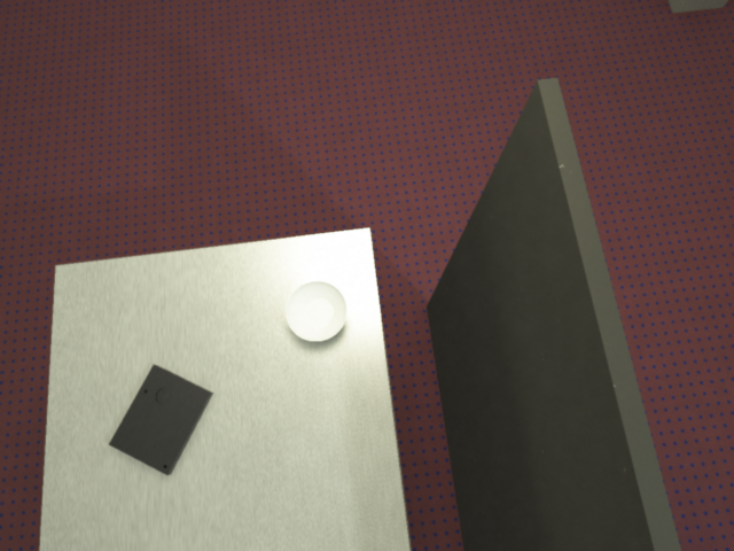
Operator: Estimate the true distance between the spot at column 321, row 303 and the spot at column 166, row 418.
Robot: 27.8 cm
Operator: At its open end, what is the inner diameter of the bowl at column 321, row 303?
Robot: 9.0 cm
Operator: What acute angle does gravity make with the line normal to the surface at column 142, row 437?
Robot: 0°
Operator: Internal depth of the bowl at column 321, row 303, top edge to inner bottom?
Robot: 2.5 cm
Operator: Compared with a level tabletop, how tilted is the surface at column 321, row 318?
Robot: 0°
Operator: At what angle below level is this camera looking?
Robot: 75°
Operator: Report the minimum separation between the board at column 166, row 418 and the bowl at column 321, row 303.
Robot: 14.9 cm
